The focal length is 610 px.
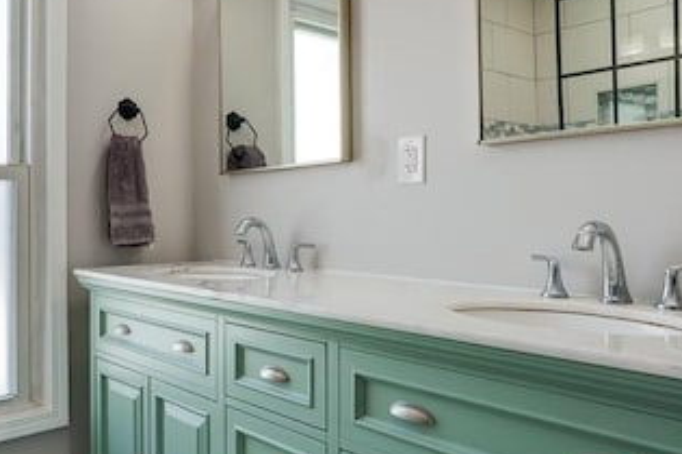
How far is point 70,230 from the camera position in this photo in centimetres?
193

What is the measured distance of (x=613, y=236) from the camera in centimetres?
133

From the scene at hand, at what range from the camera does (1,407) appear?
1.78m

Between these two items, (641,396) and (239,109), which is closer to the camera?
(641,396)

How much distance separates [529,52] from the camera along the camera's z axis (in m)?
1.50

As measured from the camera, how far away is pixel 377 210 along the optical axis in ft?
5.80

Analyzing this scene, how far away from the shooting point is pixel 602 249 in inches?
53.4

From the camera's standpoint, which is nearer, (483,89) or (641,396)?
(641,396)

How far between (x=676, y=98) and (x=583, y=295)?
1.39ft

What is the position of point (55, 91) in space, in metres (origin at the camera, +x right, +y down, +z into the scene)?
(-0.93, -0.44, 1.86)

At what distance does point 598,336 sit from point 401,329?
273 mm

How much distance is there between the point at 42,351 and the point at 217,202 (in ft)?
2.63

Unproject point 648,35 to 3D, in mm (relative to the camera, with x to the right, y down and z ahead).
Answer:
(578, -376, 1348)

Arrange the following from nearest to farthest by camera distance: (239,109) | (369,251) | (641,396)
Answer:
(641,396) < (369,251) < (239,109)

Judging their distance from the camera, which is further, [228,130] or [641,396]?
[228,130]

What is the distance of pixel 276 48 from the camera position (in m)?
2.01

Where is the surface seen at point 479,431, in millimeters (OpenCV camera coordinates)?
(199, 311, 1003)

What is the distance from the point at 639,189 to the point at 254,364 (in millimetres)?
855

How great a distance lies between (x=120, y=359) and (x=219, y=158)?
84 centimetres

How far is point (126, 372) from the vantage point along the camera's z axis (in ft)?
5.45

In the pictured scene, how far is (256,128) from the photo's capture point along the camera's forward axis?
6.80 ft

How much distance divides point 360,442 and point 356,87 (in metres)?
1.03

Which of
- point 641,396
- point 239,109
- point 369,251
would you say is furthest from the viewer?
point 239,109
